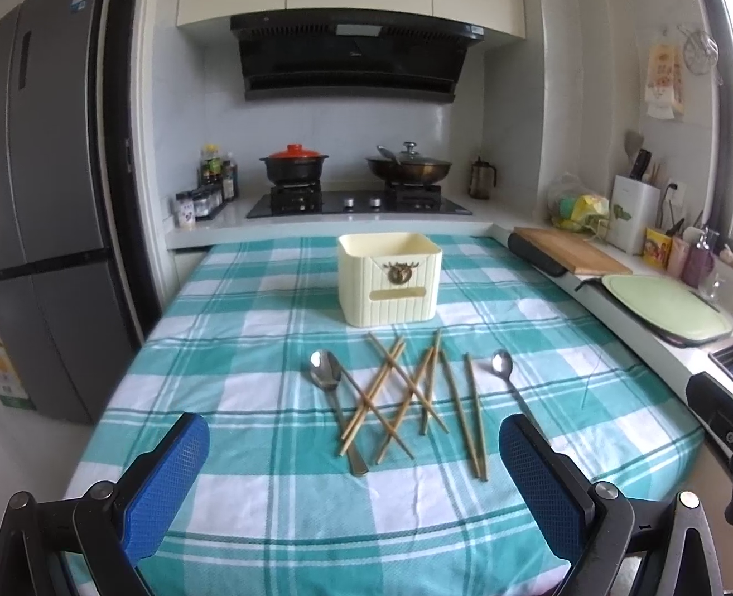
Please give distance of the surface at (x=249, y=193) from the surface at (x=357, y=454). approx 54.1 inches
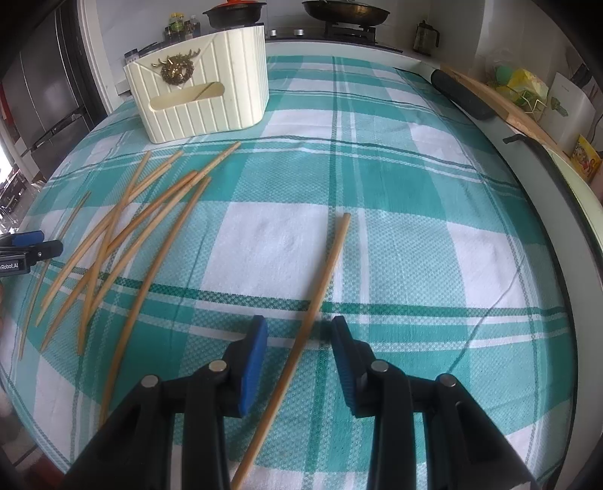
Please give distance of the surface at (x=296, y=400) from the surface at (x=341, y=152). approx 8.3 inches
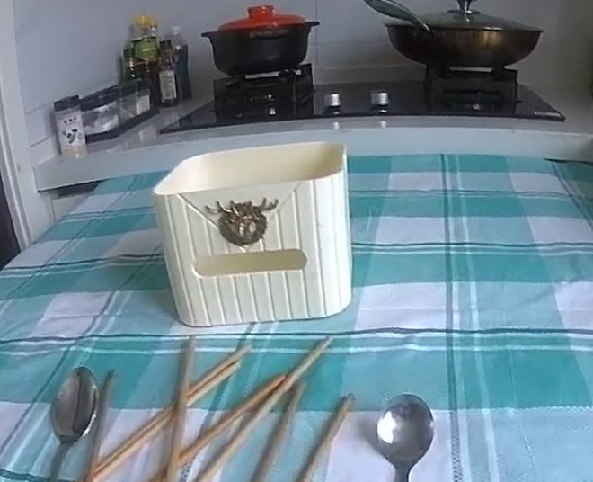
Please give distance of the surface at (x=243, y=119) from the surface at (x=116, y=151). approx 9.7 inches
